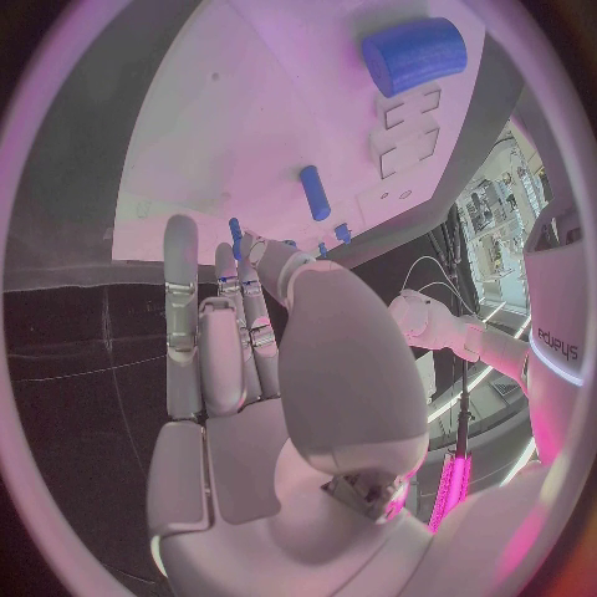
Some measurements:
Q1. What is the distance between the camera and the spot at (416, 254)? Report lengths in cm. Number only.
A1. 63.8

Q2. What's the depth to the spot at (281, 126)? Report lengths in cm. Number only.
A2. 9.9

Q3. camera distance: the spot at (162, 295) less than the spot at (213, 152)? Yes or no?
A3. no

Q4. How far does the spot at (156, 372) lie from the point of view of this shot? Report lengths in cm. Number only.
A4. 56.6

Q5. Along the viewing direction, how far away is the spot at (294, 203)? Report lengths in cm. Number only.
A5. 19.4

Q6. If I'm looking through this camera, how far away is the spot at (149, 274)? Report lengths in cm. Number only.
A6. 21.0

